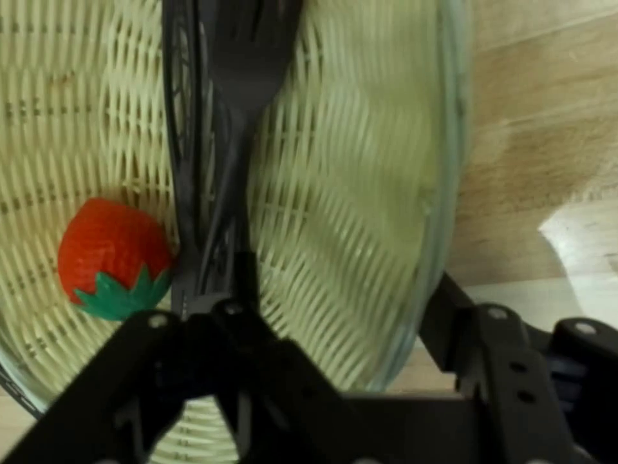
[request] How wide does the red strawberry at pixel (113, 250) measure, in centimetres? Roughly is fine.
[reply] 4 cm.
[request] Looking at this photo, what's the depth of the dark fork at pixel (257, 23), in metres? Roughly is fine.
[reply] 0.14 m.
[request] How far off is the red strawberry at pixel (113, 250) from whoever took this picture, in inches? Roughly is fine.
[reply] 6 in.
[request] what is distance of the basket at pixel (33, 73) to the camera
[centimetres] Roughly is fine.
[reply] 17 cm.
